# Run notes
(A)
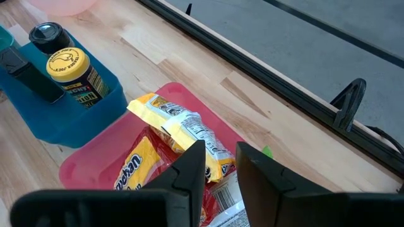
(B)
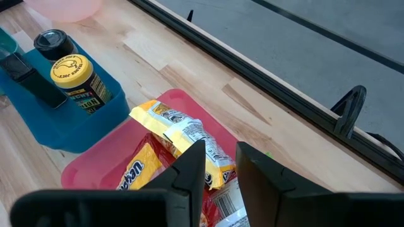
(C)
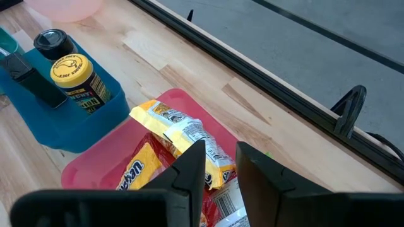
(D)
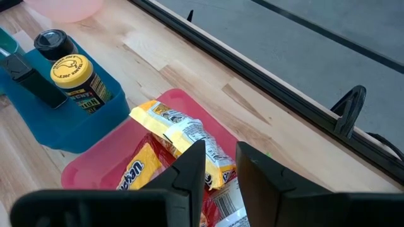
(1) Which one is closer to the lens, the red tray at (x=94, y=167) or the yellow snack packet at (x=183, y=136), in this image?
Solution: the yellow snack packet
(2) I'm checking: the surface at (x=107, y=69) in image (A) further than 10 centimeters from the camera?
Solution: yes
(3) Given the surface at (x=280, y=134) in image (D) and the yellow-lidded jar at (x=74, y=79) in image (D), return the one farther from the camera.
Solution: the surface at (x=280, y=134) in image (D)
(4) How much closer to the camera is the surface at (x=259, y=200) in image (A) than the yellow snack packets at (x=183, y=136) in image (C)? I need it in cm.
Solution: 12.6 centimeters
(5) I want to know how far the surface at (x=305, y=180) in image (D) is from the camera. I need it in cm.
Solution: around 6.4 centimeters
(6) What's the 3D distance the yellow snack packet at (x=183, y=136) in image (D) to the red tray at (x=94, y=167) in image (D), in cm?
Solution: around 15.8 centimeters
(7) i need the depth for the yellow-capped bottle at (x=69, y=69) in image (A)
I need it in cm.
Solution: around 24.8 centimeters
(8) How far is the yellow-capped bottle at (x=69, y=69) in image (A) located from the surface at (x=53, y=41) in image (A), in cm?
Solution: around 7.5 centimeters
